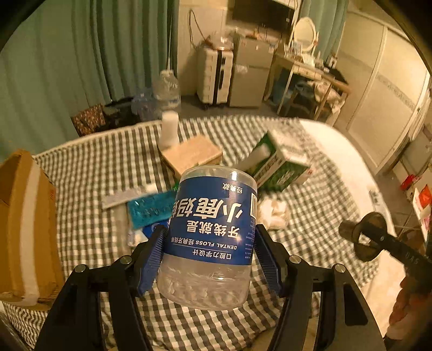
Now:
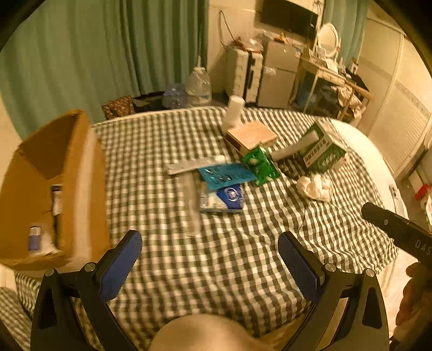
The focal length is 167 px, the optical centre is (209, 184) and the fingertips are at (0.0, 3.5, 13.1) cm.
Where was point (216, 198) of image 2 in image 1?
[142, 236]
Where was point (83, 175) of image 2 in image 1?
[26, 216]
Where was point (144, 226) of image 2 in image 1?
[85, 260]
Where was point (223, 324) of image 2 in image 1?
out of view
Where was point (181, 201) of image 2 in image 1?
[114, 236]
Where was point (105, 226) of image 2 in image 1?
[55, 259]
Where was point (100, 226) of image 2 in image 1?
[47, 261]
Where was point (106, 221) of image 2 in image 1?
[57, 255]
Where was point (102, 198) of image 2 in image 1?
[50, 234]
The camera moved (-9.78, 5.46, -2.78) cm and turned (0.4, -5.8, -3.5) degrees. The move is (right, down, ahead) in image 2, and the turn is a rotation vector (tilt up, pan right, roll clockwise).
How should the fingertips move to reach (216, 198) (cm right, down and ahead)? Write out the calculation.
Same point in image 1: (142, 236)
Lens distortion: too large to triangulate
Depth by eye ≈ 27.7 cm
Right of the camera = (x − centre x) × depth ÷ focal length = (216 − 209) × 27.7 ÷ 167 = 1.2 cm
Down from the camera = (y − centre y) × depth ÷ focal length = (198 − 184) × 27.7 ÷ 167 = 2.3 cm
From the fingertips = (right, down, depth) − fingertips = (1.2, 2.3, 27.7) − (0.0, 3.5, 13.1) = (1.2, -1.2, 14.6) cm
Between the fingers? no
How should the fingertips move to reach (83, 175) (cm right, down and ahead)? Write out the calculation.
Same point in image 1: (26, 216)
Lens distortion: too large to triangulate
Depth by eye ≈ 18.8 cm
Right of the camera ≈ -17.9 cm
Down from the camera ≈ -1.4 cm
From the fingertips = (right, down, depth) − fingertips = (-17.9, -1.4, 18.8) − (0.0, 3.5, 13.1) = (-17.9, -4.9, 5.7) cm
Between the fingers? no
